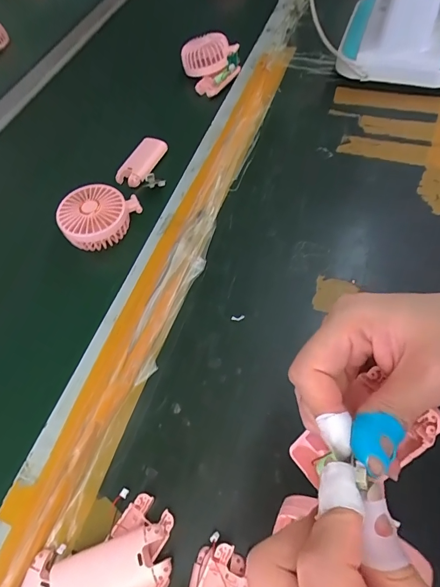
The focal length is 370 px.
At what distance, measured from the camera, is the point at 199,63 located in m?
0.649

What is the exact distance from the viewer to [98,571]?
0.298 meters

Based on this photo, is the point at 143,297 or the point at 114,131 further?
the point at 114,131

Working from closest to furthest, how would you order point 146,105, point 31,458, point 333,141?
point 31,458, point 333,141, point 146,105

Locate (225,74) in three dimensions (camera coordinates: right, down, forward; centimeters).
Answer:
(1.0, -37.4, 63.5)

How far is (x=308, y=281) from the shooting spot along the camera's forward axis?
1.532 feet

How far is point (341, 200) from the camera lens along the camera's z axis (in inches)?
21.40

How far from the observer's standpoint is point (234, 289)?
0.473m

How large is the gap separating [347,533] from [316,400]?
2.16 inches

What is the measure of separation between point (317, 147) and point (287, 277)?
0.238m

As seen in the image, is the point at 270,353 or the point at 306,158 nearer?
the point at 270,353

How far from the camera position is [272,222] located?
1.741ft

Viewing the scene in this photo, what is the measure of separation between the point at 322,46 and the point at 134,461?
69.7 centimetres

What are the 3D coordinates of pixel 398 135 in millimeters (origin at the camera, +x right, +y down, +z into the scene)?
(271, -239, 564)

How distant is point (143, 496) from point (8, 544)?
4.74 inches

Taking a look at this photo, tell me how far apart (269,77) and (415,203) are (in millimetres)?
352

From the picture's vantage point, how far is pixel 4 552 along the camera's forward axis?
322 mm

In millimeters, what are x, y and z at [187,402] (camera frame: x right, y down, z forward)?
(-35, 116, 396)

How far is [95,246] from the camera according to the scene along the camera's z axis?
1.578 ft

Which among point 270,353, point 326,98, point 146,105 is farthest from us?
point 146,105

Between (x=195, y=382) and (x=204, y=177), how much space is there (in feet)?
0.995

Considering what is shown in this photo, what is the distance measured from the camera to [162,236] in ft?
1.587

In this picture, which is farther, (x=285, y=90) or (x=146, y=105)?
(x=146, y=105)
